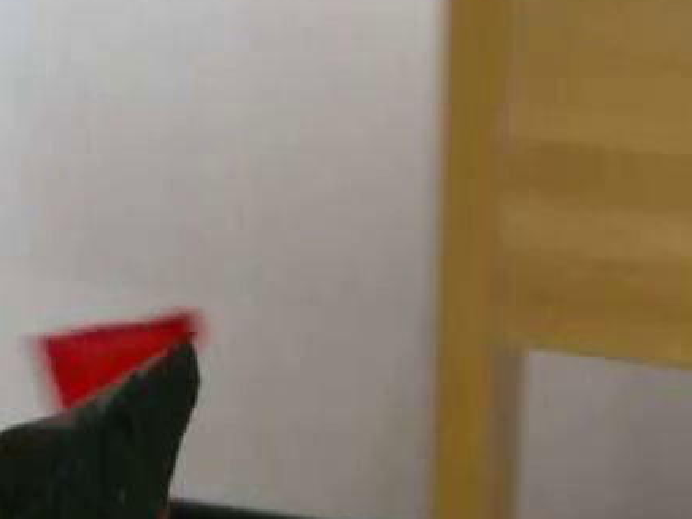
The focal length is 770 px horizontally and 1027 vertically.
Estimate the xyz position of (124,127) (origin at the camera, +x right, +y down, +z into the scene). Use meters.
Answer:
(-0.201, -0.090, 0.766)

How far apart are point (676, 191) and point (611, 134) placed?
20mm

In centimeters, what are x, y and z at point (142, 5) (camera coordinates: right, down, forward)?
(-17.6, -16.7, 73.7)

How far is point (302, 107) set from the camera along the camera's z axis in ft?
2.344

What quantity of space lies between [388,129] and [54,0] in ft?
1.042

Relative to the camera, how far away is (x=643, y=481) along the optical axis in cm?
69.4

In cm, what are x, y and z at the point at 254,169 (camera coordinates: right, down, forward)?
(-7.9, -6.1, 73.8)

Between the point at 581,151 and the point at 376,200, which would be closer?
the point at 581,151

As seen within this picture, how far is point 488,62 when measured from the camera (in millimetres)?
188

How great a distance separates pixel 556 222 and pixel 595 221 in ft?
0.035

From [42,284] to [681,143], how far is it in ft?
2.449

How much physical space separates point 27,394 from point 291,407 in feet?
0.946

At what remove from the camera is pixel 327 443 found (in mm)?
779

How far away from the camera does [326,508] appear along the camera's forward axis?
2.608 feet

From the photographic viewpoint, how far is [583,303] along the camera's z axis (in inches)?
8.12

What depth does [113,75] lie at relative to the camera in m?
0.758

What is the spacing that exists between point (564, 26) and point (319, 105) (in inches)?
20.86

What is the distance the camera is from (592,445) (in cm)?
68.3

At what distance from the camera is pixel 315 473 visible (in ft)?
2.590

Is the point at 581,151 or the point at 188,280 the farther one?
the point at 188,280
